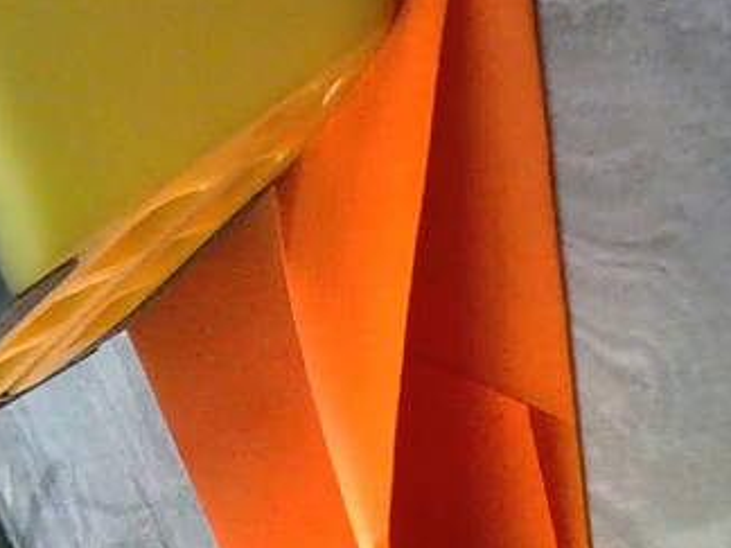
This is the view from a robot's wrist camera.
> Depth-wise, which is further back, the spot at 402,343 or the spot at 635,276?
The spot at 402,343.
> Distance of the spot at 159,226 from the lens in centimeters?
7.9 centimeters.
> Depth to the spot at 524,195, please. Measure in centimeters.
7.3 centimeters.
